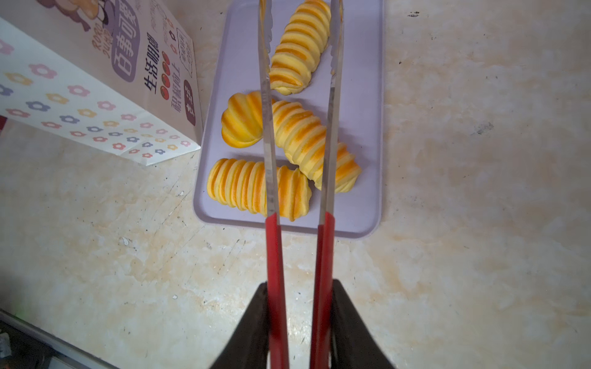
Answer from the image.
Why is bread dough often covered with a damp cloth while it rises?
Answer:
To keep it from drying out
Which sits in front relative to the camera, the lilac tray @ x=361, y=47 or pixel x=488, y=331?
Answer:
pixel x=488, y=331
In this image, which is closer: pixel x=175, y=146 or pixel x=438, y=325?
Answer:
pixel x=438, y=325
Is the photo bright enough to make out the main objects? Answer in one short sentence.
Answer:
Yes, the main objects are clear, though the corners of the photo are darker.
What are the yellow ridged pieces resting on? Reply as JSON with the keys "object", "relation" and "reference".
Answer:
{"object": "yellow ridged pieces", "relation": "on", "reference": "light purple tray"}
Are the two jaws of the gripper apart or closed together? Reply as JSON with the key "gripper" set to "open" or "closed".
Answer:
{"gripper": "open"}
